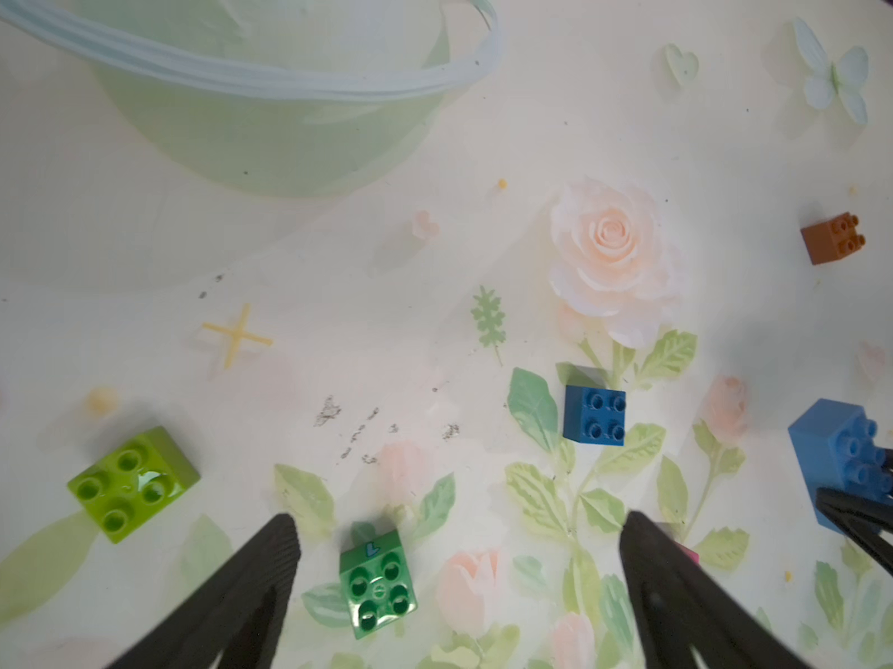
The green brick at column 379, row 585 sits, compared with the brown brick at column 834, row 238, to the left in the photo.
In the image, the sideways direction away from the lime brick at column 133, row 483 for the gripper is right.
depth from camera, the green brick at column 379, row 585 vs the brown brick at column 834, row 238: closer
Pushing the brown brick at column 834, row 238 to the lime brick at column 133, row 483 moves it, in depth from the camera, closer
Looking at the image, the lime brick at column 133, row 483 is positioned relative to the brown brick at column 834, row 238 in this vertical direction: down.
